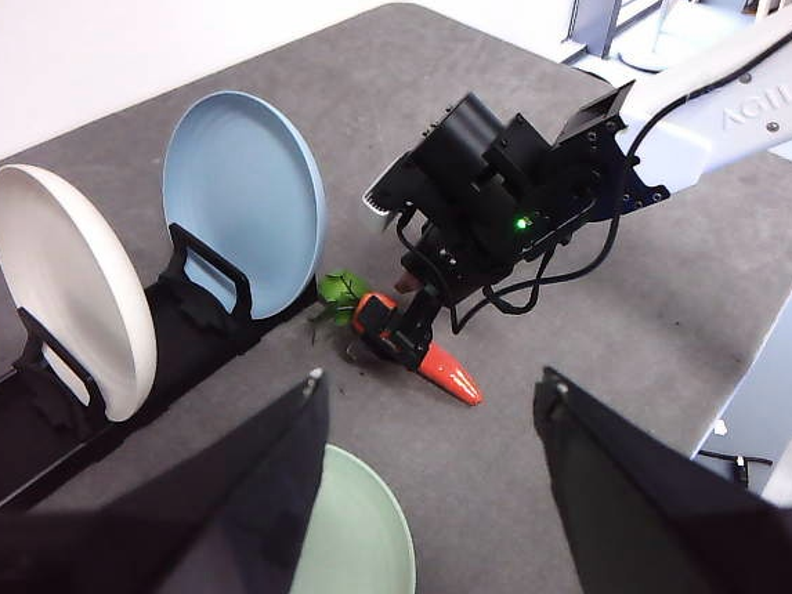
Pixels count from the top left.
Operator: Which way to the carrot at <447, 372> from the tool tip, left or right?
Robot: Right.
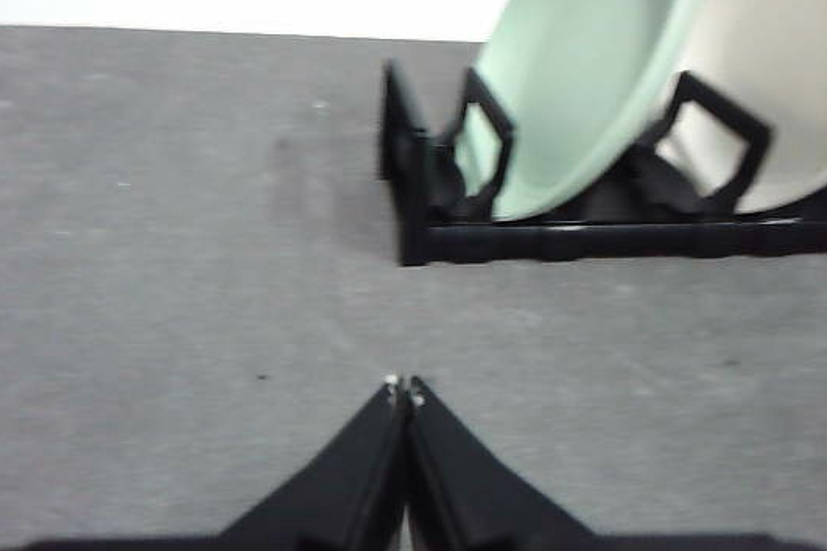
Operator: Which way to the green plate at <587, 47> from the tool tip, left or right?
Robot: Right.
